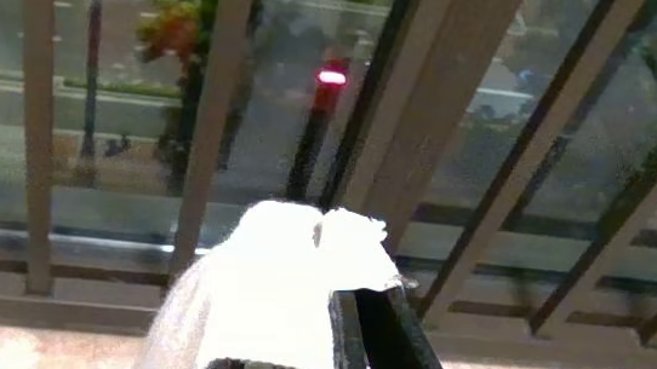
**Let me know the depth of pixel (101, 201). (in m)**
0.694

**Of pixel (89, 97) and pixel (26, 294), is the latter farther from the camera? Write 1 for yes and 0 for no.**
1

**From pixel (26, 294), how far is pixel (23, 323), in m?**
0.028

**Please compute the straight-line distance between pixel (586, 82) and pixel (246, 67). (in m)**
0.263

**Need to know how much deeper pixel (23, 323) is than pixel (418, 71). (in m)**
0.103

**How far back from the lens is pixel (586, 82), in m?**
0.639

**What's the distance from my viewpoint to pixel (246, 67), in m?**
0.628

